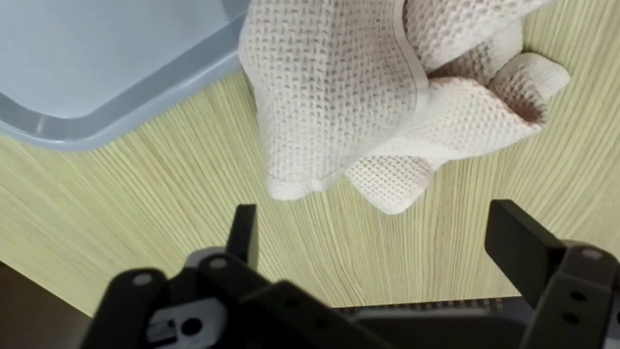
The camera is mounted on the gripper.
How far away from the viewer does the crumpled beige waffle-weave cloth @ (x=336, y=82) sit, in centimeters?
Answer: 20.4
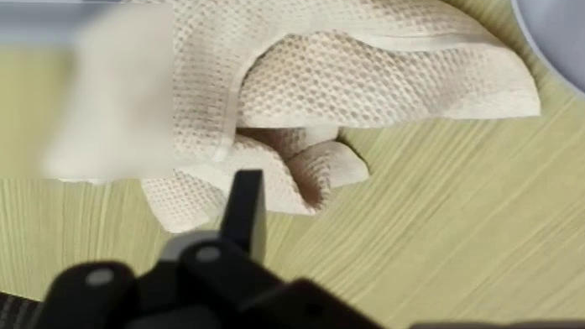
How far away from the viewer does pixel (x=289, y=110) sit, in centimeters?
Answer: 32.9
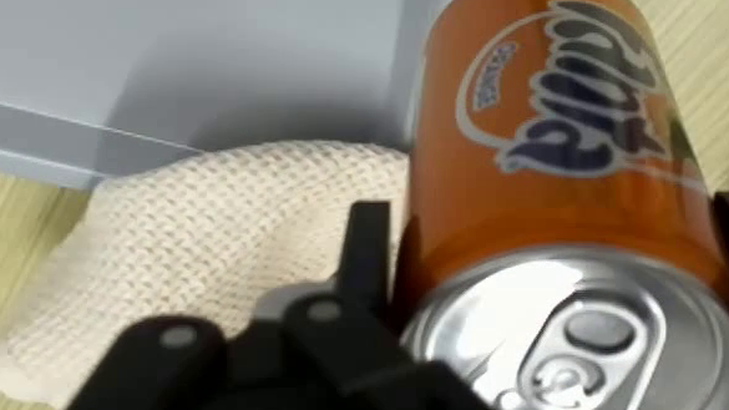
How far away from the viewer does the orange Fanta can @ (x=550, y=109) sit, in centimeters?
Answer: 15.0
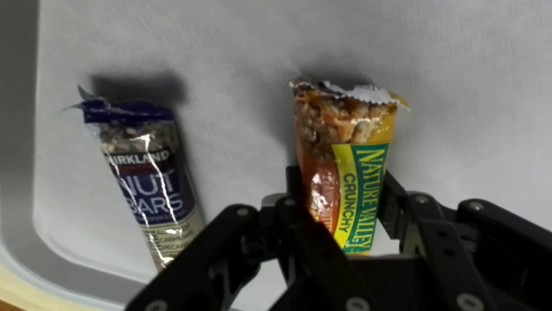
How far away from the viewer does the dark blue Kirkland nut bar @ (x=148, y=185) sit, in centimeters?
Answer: 15.7
